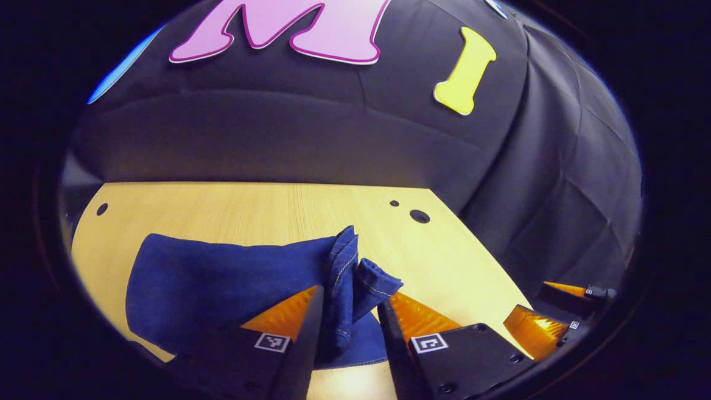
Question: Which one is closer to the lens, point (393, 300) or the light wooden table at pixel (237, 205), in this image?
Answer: Point (393, 300)

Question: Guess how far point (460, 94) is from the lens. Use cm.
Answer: 35.9 centimeters

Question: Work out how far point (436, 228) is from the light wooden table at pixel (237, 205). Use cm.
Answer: 48.2 centimeters

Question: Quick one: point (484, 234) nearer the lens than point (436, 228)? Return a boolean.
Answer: False

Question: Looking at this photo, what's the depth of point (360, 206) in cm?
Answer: 46.6 centimeters

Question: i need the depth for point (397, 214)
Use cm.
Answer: 47.9 centimeters

